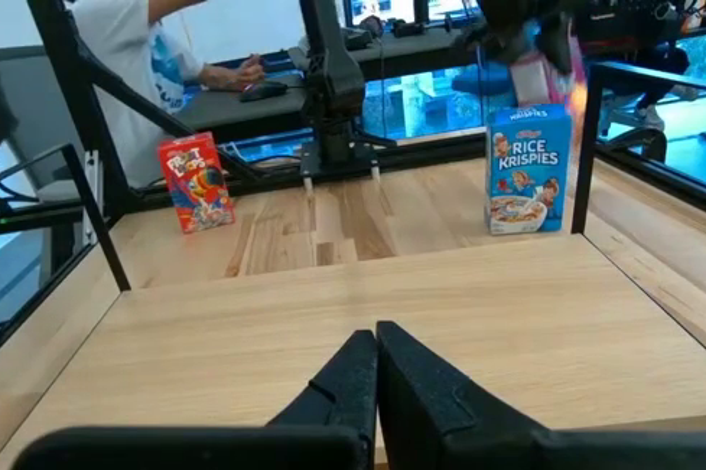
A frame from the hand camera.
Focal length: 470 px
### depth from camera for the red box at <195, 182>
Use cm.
62.4 cm

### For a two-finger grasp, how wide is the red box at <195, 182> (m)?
0.074 m

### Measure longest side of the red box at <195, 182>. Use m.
0.122 m

